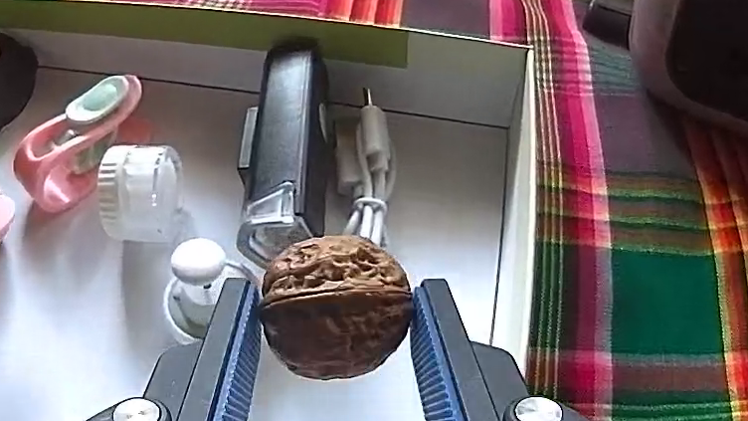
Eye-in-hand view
| the walnut at (335, 300) measured width | 2.8cm |
| measured depth of the walnut at (335, 300) | 10.8cm |
